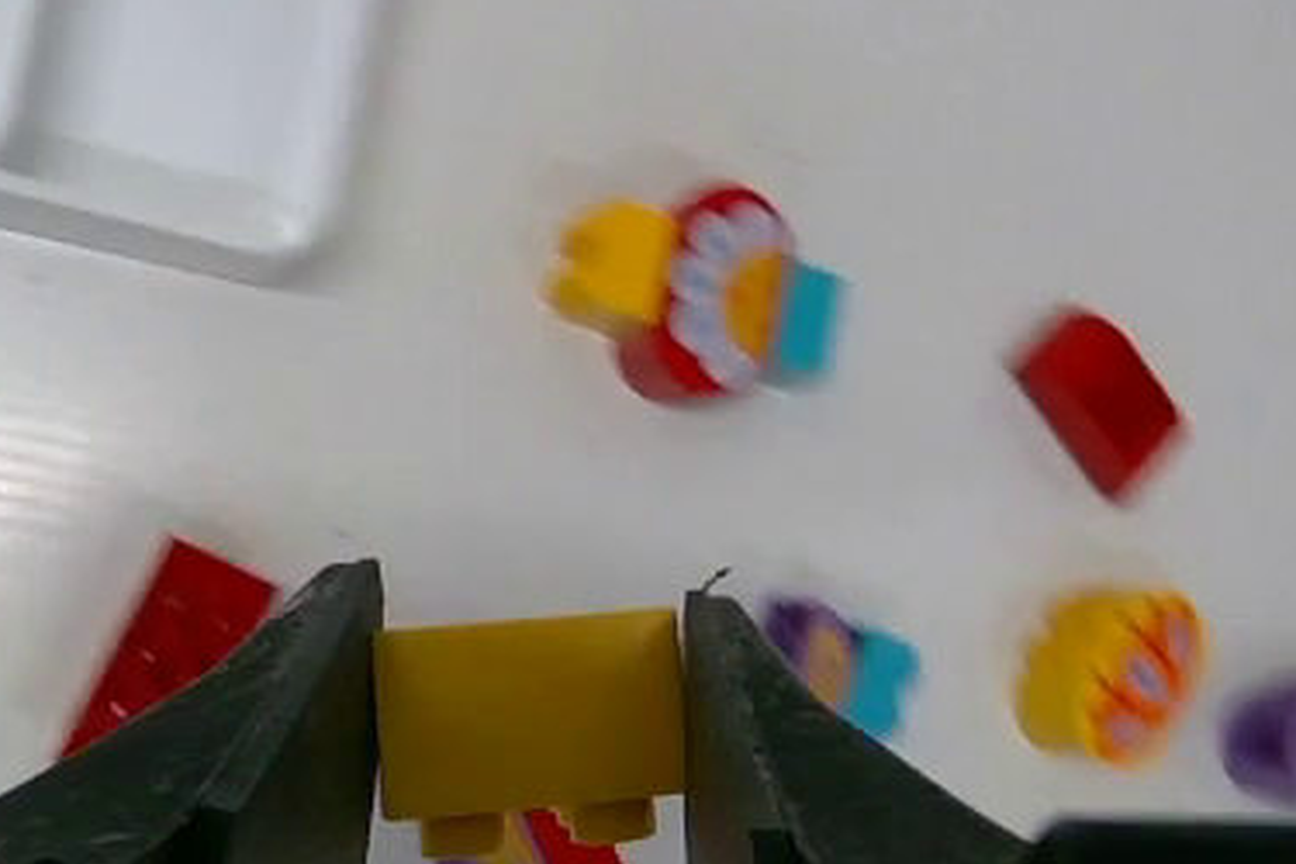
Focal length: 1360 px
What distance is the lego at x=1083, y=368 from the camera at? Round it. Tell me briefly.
Maybe 0.45 metres.
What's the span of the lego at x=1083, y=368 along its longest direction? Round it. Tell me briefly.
Around 0.06 metres long.
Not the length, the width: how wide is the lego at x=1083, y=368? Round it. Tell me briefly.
About 0.04 metres.
